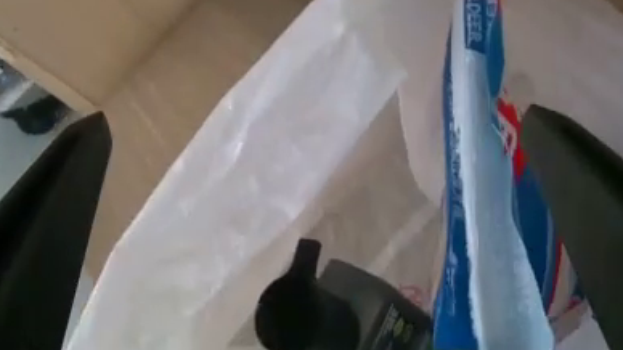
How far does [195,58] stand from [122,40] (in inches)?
4.08

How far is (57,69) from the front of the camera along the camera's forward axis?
22.11 inches

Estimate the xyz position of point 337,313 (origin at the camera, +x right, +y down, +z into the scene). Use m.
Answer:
(0.010, 0.056, 0.218)

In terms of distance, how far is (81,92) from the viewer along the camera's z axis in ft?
1.938

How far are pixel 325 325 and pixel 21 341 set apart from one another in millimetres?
151

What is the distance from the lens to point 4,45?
0.521 metres

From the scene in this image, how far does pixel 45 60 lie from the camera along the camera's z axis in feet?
1.802

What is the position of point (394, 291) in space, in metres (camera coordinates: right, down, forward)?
(0.036, 0.050, 0.235)

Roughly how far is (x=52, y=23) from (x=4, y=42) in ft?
0.174

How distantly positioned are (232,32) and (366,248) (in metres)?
0.299

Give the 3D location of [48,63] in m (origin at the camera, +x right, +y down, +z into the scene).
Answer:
(-0.289, -0.123, 0.553)

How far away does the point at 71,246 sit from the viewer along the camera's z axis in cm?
9.8

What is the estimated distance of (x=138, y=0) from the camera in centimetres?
55.5

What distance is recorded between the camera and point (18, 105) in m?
1.956

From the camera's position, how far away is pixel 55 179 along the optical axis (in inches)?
3.69

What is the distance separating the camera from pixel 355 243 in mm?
335
